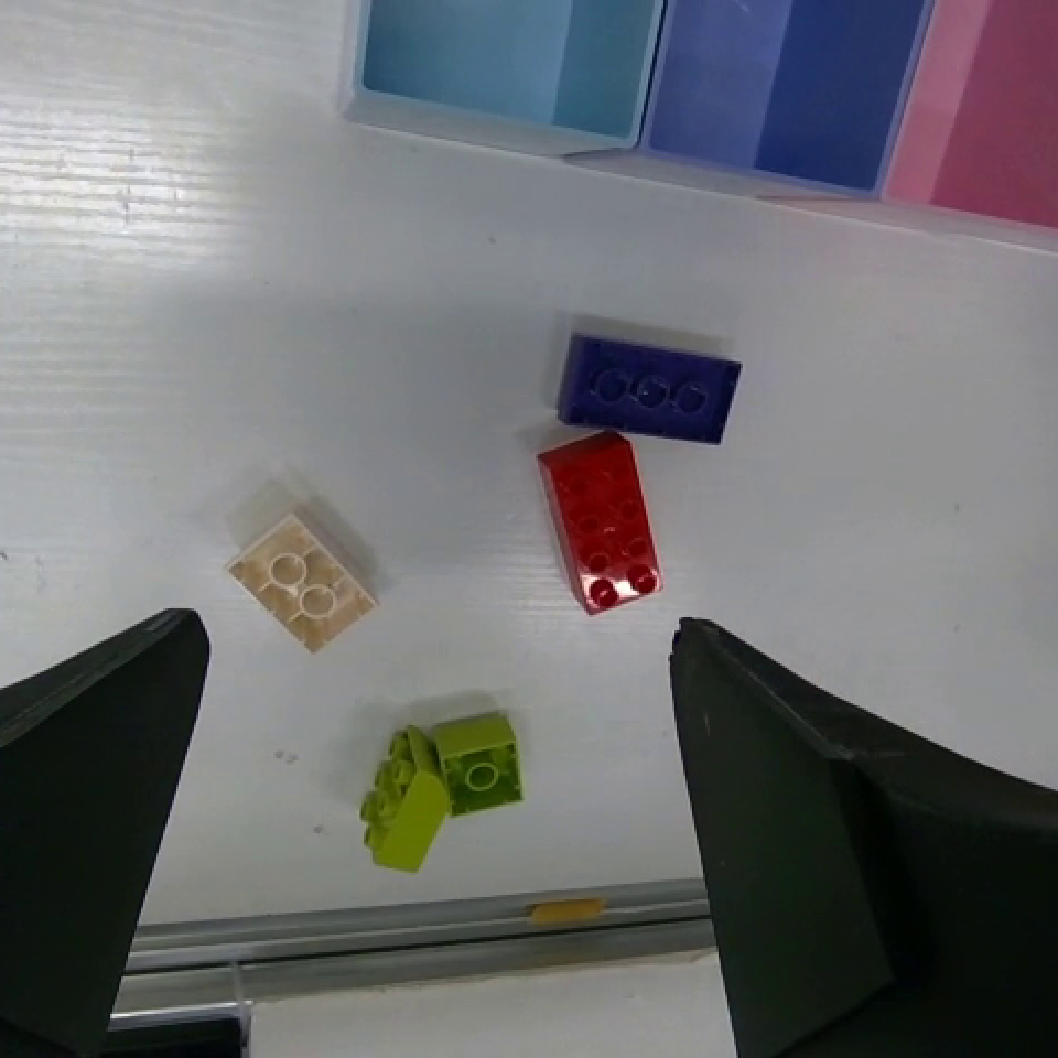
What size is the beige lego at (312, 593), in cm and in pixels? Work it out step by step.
Physical size ≈ 4.4 cm
Opposite edges: (260, 541), (346, 627)
Apparent size = √((346 - 260)² + (627 - 541)²) = 122 px
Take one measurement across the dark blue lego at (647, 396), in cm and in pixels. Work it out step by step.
Physical size ≈ 3.0 cm
Opposite edges: (642, 432), (655, 350)
Apparent size = √((655 - 642)² + (432 - 350)²) = 83 px
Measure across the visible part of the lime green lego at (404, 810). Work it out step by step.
Physical size ≈ 5.1 cm
Opposite edges: (380, 866), (433, 745)
Apparent size = √((433 - 380)² + (866 - 745)²) = 132 px
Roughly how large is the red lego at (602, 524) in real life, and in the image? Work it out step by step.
Physical size ≈ 6.5 cm
Opposite edges: (581, 440), (623, 603)
Apparent size = √((623 - 581)² + (603 - 440)²) = 168 px
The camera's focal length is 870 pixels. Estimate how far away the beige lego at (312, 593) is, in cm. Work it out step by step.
Distance = focal length · physical size / apparent size = 870 · 4.4 / 122 = 31.4 cm
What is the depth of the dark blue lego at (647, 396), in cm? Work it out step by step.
Distance = focal length · physical size / apparent size = 870 · 3.0 / 83 = 31.4 cm
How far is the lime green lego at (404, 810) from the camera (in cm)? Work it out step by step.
Distance = focal length · physical size / apparent size = 870 · 5.1 / 132 = 33.6 cm
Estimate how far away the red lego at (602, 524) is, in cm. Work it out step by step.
Distance = focal length · physical size / apparent size = 870 · 6.5 / 168 = 33.7 cm
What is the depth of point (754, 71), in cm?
28.9
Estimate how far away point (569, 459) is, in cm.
31.5
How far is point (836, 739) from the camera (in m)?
0.090
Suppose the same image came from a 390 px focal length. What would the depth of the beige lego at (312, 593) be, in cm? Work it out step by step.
Distance = focal length · physical size / apparent size = 390 · 4.4 / 122 = 14.1 cm
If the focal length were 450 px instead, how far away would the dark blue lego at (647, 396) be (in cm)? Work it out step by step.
Distance = focal length · physical size / apparent size = 450 · 3.0 / 83 = 16.3 cm
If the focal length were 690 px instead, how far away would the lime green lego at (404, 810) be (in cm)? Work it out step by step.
Distance = focal length · physical size / apparent size = 690 · 5.1 / 132 = 26.7 cm
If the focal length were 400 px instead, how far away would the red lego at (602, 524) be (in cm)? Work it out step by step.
Distance = focal length · physical size / apparent size = 400 · 6.5 / 168 = 15.5 cm
